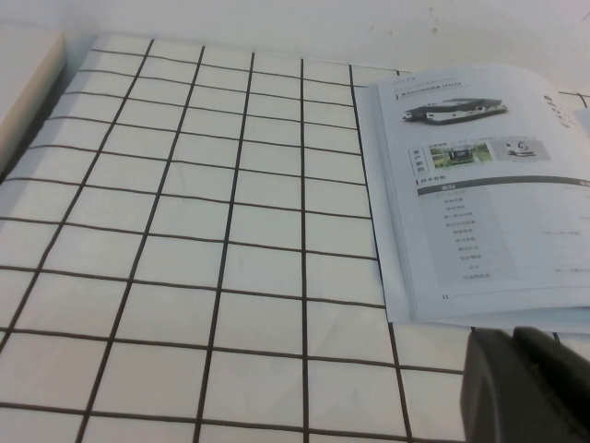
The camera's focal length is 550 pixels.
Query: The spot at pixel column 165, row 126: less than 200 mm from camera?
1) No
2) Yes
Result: 1) No
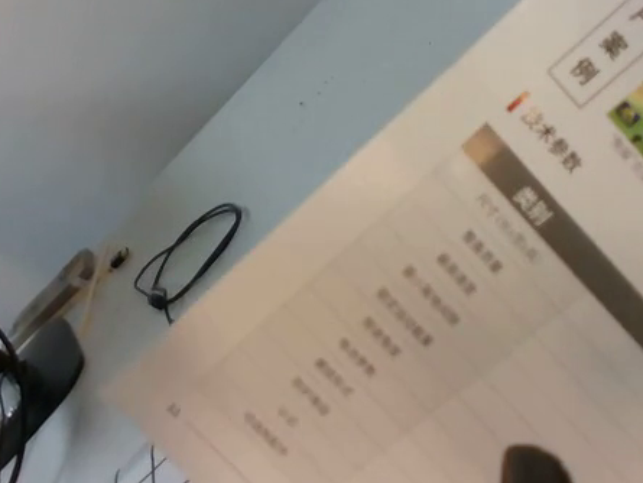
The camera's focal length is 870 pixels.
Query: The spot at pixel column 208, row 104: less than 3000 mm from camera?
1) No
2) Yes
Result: 2) Yes
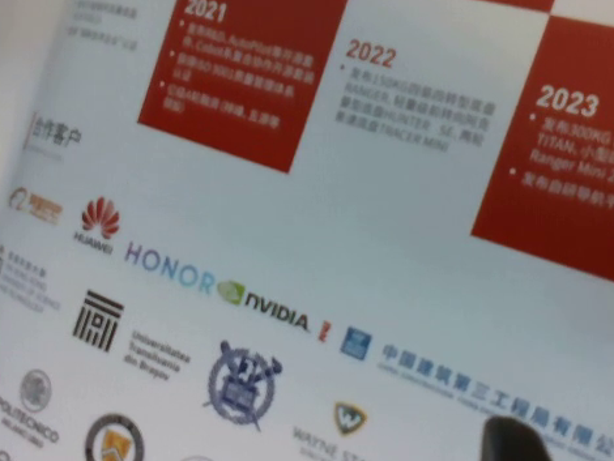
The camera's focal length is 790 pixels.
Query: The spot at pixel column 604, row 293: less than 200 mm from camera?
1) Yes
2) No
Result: 1) Yes
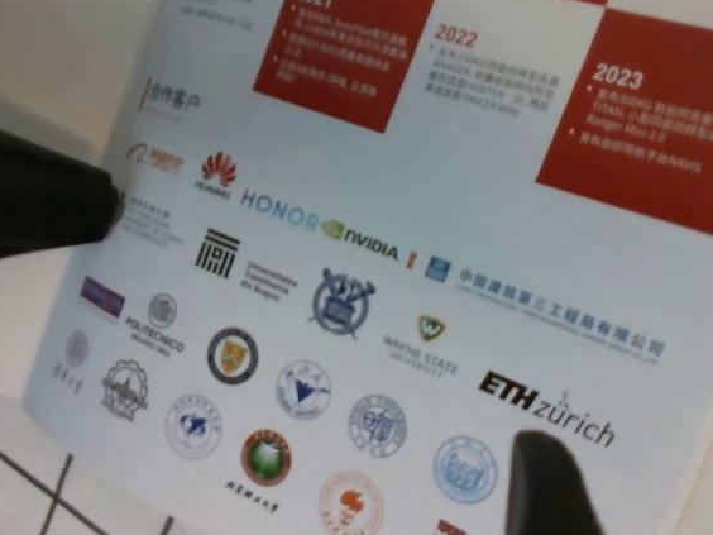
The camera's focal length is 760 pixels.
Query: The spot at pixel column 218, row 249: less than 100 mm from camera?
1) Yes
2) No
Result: 2) No
